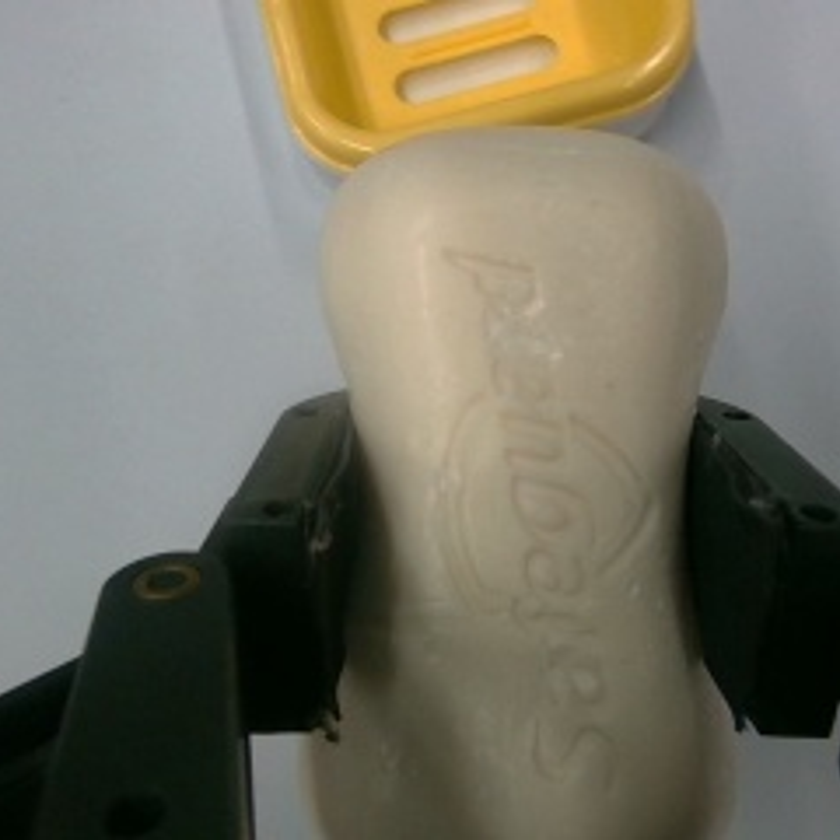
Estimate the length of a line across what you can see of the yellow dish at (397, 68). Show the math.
Actual size ≈ 8.7 cm
Edges: (281, 85), (673, 85)
Size in pixels = 673 − 281 = 392 px
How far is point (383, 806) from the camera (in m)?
0.075
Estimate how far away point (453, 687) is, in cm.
7.2
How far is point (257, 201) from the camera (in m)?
0.204
